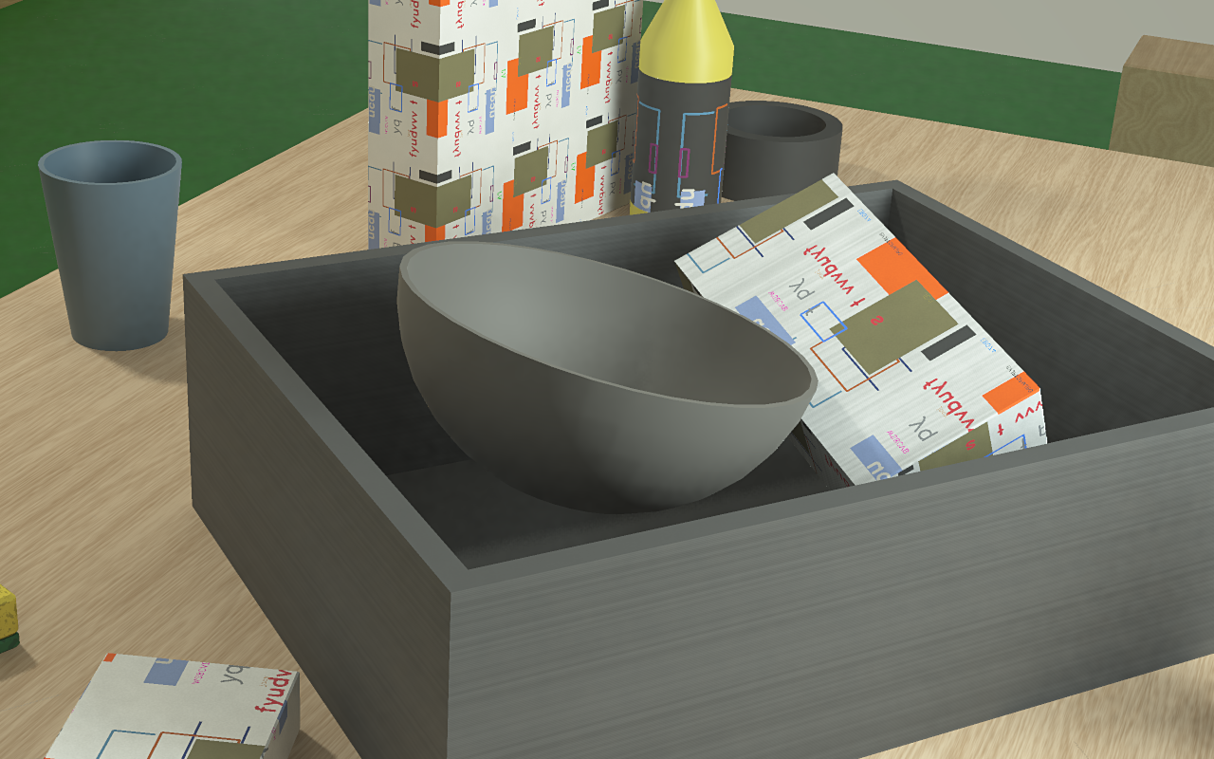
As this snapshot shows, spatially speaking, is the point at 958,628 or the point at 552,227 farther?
the point at 552,227

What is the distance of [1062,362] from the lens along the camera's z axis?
36.67 inches

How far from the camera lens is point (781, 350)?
84.4 cm

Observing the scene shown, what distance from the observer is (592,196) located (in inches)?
51.20

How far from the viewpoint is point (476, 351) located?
729 mm

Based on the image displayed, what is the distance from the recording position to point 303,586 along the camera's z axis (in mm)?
776

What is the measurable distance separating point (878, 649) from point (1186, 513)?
6.15 inches

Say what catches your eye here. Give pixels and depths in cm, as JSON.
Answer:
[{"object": "box", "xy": [869, 341], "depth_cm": 85.1}, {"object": "bowl", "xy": [606, 339], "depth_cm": 88.6}]

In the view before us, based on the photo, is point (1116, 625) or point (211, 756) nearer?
point (211, 756)

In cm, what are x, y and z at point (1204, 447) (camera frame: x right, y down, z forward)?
(24.7, 2.8, 78.7)

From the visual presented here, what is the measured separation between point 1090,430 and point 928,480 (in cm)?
22.9

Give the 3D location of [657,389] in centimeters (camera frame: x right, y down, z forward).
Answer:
(2.3, 0.5, 87.6)

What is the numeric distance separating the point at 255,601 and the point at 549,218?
484mm

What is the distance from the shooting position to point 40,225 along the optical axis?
12.169 feet

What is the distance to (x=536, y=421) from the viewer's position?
729 millimetres

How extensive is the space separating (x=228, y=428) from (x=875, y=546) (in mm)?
297

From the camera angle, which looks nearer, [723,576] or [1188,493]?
[723,576]

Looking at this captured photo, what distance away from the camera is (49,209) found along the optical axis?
3.422 feet
